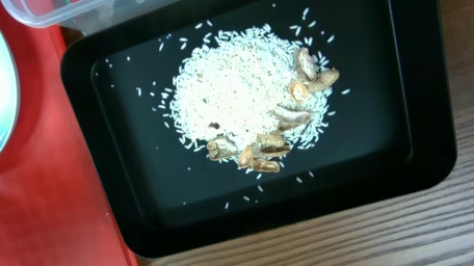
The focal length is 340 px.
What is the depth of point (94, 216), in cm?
32.8
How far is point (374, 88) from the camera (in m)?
0.274
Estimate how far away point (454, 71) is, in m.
0.268
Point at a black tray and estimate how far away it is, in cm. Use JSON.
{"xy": [382, 157], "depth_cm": 28.8}
